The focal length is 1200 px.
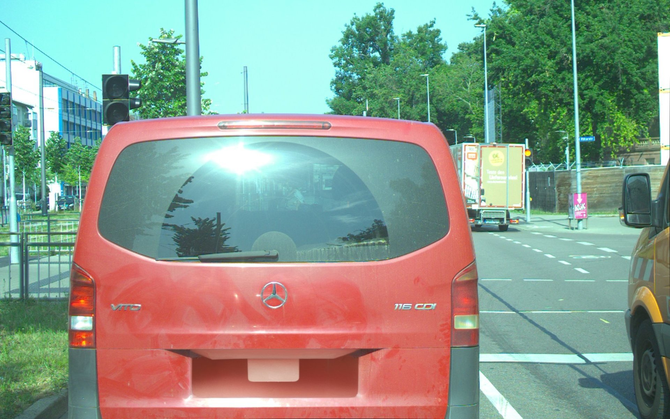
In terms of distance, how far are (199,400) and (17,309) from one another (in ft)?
32.1

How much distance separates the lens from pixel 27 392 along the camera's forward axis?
830 cm

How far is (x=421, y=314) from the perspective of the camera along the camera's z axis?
4978mm

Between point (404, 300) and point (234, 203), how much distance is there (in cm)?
82

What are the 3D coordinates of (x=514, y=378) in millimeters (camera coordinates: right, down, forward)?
(1475, 1401, 9728)

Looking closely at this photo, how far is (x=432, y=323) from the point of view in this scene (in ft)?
16.4

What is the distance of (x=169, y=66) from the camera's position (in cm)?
3504

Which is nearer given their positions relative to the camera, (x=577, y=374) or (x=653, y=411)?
(x=653, y=411)

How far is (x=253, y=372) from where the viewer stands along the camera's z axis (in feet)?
16.6

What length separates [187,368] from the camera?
5043 millimetres

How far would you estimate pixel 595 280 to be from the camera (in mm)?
20222

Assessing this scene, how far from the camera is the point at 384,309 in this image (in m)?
4.97

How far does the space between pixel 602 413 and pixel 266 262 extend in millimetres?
4075

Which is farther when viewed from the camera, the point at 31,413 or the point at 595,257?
the point at 595,257

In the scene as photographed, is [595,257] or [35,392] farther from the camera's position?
[595,257]

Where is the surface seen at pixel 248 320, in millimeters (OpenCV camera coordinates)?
(-349, 472, 4945)

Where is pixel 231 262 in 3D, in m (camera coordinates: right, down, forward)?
(-0.42, 0.24, 5.02)

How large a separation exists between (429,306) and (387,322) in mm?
195

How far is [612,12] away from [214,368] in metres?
72.7

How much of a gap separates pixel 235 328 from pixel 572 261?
20.3 metres

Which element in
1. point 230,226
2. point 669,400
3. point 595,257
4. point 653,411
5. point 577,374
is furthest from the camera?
point 595,257

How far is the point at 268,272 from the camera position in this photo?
501 centimetres

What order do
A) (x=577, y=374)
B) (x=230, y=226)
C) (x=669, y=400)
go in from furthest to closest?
1. (x=577, y=374)
2. (x=669, y=400)
3. (x=230, y=226)
